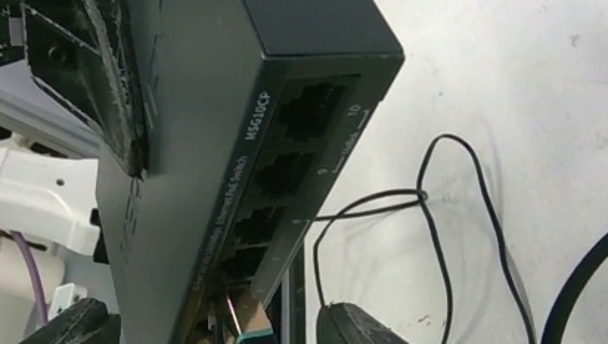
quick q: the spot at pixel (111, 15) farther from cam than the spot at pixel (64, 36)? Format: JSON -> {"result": false}
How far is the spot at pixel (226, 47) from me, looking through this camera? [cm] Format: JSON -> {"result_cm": 10.9}
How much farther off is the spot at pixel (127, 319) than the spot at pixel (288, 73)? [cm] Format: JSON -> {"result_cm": 11.2}
